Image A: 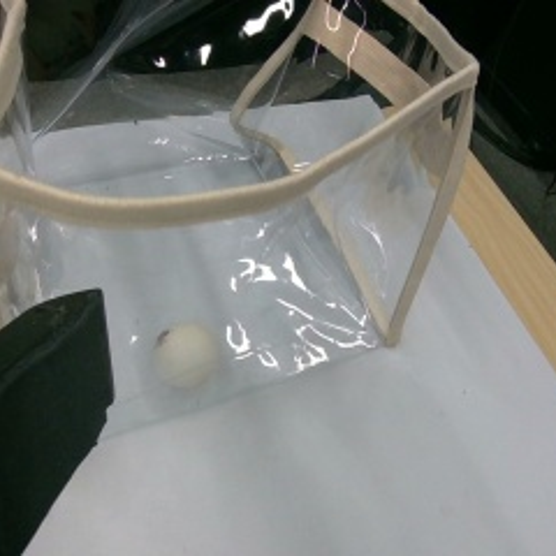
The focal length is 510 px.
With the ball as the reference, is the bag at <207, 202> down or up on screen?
up
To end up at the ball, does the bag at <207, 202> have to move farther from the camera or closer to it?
farther
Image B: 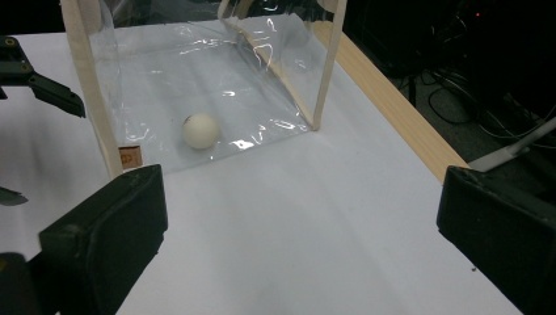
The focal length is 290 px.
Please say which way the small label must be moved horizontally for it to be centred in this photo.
right
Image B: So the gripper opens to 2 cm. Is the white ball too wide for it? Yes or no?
Yes
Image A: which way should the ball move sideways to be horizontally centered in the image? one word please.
right
